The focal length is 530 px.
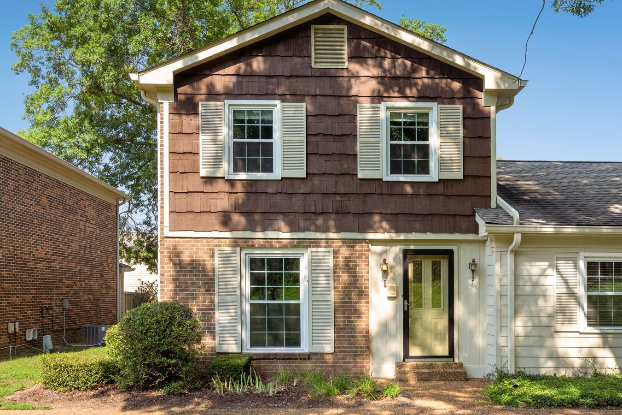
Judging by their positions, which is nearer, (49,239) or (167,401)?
(167,401)

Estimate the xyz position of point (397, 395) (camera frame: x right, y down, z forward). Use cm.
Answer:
(136, 296, 821)

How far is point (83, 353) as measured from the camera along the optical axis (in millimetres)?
13199

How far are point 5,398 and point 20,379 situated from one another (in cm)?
148

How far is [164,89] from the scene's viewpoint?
9882 millimetres

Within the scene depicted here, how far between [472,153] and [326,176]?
2777mm

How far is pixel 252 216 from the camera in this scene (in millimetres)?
9764

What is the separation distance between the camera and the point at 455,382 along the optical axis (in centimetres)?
919

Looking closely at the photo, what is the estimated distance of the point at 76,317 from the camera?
16137 mm

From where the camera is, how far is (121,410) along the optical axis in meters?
7.54

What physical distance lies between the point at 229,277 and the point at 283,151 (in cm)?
249

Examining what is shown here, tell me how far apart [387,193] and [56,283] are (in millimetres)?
10310

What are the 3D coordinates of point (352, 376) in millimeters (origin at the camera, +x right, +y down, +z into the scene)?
(750, 3036, 9423)

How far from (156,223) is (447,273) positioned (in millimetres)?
18020

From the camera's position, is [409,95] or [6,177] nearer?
[409,95]

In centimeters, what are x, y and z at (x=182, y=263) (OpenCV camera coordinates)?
(-230, 102, 967)

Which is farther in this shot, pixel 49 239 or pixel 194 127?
pixel 49 239

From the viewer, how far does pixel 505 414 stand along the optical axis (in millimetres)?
7088

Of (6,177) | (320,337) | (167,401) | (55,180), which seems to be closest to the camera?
(167,401)

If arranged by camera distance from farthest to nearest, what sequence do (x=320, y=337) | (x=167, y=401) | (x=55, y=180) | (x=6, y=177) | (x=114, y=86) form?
1. (x=114, y=86)
2. (x=55, y=180)
3. (x=6, y=177)
4. (x=320, y=337)
5. (x=167, y=401)

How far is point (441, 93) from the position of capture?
1011cm

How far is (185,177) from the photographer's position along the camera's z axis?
32.3ft

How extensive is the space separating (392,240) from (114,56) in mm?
16129
